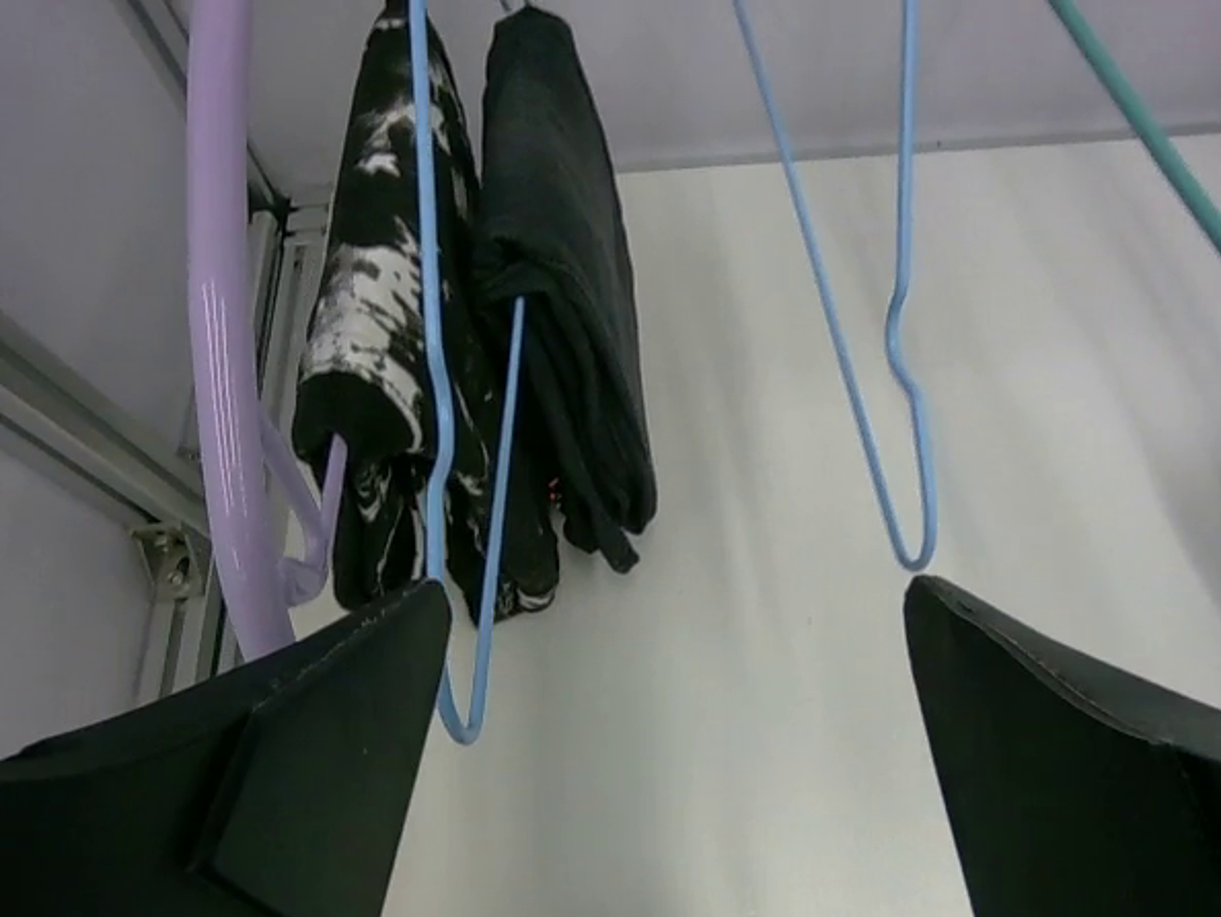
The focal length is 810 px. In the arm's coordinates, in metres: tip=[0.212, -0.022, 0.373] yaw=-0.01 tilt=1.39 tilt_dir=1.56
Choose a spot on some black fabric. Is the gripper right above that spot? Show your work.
Black fabric: at (549, 235)
Going straight down, the gripper lands at: (684, 835)
Offset right in the image: about -0.050 m
Offset up in the image: about 0.184 m
Image right, in the arm's axes = (cos(yaw), sin(yaw)) = (cos(-0.01), sin(-0.01)) = (1.000, -0.010)
Image up, in the arm's axes = (-sin(yaw), cos(yaw)) = (0.010, 1.000)
Move = offset right * image right + offset up * image up = -0.050 * (1.000, -0.010) + 0.184 * (0.010, 1.000) = (-0.048, 0.184) m
New position = tip + move = (0.212, -0.022) + (-0.048, 0.184) = (0.164, 0.162) m
Length of the move = sqrt((-0.048)^2 + 0.184^2) = 0.190 m
Lined up (within 0.02 m)? 0.190 >= 0.02, so no
